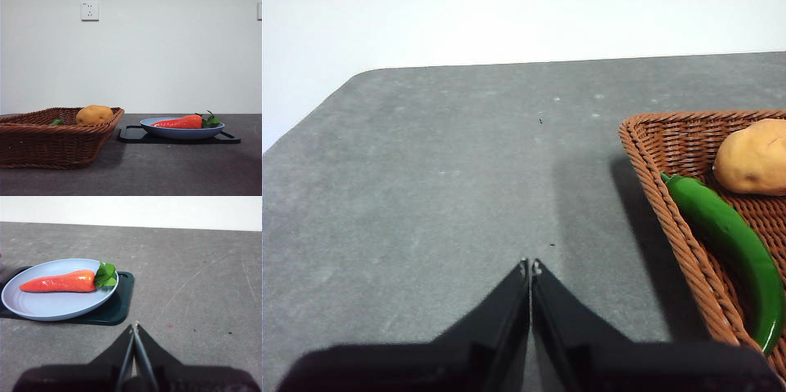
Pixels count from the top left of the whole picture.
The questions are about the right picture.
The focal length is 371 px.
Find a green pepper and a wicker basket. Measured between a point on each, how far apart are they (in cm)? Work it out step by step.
Green pepper: at (732, 240), depth ~ 25.2 cm
Wicker basket: at (653, 180), depth ~ 26.7 cm
Difference across the image ~ 6.3 cm
Depth difference = 26.7 - 25.2 = 1.5 cm
Straight-line distance = sqrt(difference across the image**2 + depth difference**2) = sqrt(6.3**2 + 1.5**2) = 6.5 cm
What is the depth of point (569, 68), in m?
0.694
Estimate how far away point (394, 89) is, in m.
0.635
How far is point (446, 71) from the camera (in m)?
0.708
